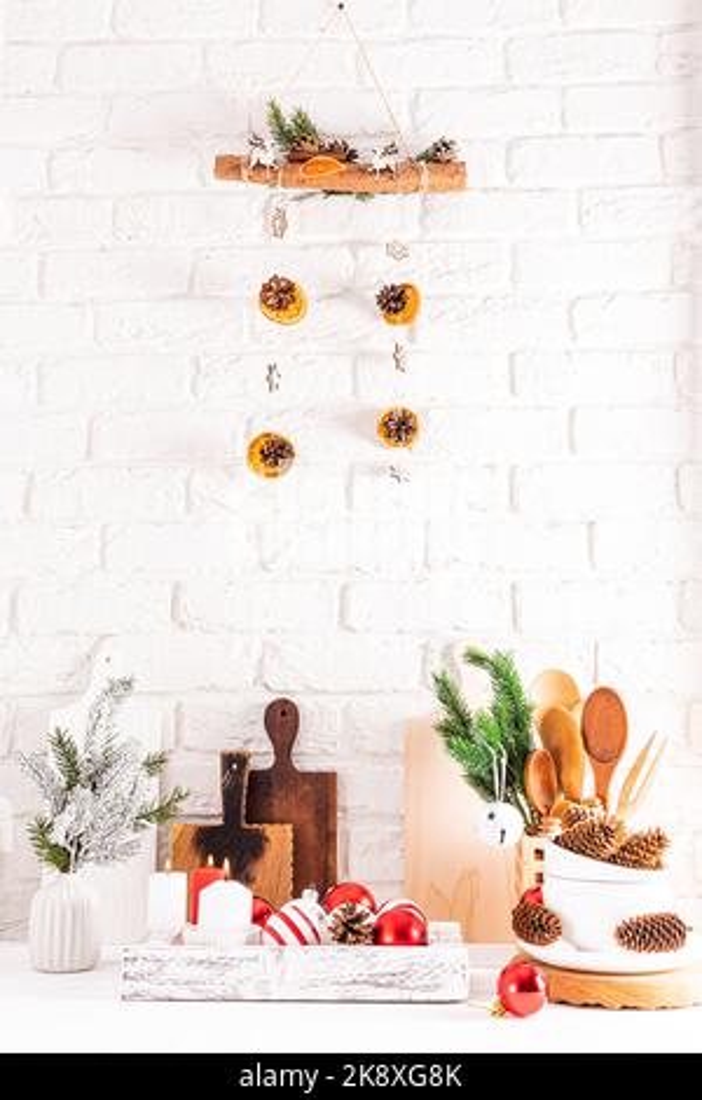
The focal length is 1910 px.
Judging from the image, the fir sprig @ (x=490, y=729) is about 0.23 m long.
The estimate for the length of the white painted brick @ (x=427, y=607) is 0.22 m.
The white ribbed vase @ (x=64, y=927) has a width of 0.09 m.
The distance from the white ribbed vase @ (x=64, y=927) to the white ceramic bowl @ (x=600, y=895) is 0.65 m.
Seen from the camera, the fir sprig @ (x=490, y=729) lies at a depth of 2.37 m.
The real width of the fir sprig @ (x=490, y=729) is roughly 0.11 m.
